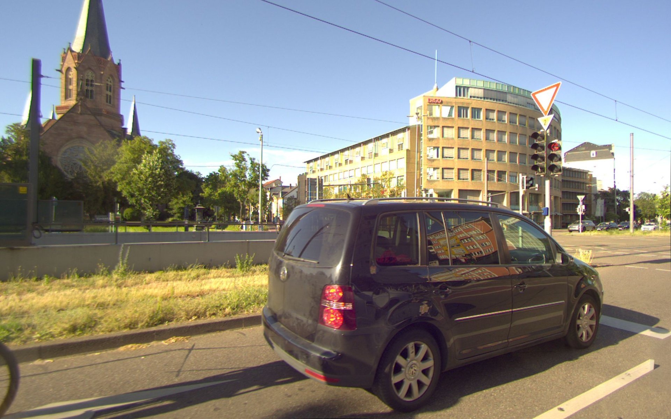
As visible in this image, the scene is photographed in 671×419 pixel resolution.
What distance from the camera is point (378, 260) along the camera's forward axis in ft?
9.90

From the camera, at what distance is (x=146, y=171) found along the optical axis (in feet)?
95.3

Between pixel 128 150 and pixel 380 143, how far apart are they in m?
49.2

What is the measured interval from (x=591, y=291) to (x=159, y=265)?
8388 mm

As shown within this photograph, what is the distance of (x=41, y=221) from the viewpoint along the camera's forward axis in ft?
23.7

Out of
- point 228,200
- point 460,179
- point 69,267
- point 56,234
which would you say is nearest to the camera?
point 69,267

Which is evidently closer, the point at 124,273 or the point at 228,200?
the point at 124,273

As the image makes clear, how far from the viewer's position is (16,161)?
51.2 metres

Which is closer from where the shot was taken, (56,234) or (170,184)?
(56,234)

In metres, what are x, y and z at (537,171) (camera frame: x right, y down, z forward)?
(5.15, -1.01, 8.88)

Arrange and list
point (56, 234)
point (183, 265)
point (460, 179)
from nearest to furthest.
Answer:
point (183, 265) → point (56, 234) → point (460, 179)

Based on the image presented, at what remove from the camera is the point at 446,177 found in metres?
59.7

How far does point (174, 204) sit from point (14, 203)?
7612cm

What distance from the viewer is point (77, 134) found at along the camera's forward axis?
73.2 m

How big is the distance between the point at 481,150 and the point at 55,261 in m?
63.5

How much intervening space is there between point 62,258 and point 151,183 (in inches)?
989

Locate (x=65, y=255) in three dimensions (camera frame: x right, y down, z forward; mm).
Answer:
(-5806, 887, 7341)

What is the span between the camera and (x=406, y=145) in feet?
230

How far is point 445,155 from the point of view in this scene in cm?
5969

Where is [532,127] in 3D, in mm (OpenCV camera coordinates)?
(5170, -2153, 9147)

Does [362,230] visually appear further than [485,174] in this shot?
No

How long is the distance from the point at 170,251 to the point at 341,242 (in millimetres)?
7159

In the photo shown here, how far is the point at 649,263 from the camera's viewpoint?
1006cm
